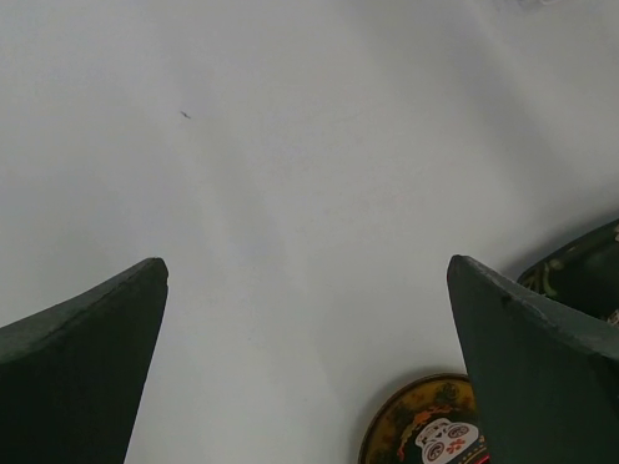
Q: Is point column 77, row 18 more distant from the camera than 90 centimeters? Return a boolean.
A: false
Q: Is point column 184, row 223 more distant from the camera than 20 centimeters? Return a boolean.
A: true
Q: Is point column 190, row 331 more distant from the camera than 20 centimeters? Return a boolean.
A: true
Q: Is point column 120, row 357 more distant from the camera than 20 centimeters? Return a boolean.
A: false
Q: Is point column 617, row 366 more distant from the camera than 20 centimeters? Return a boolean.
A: false
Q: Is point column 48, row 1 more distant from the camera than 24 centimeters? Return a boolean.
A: true
